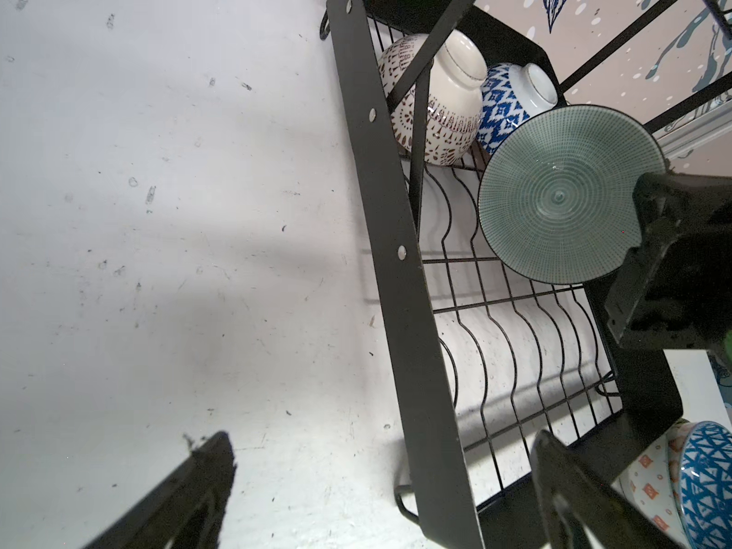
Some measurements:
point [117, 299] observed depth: 0.167 m
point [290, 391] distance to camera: 0.192 m
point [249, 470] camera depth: 0.173 m
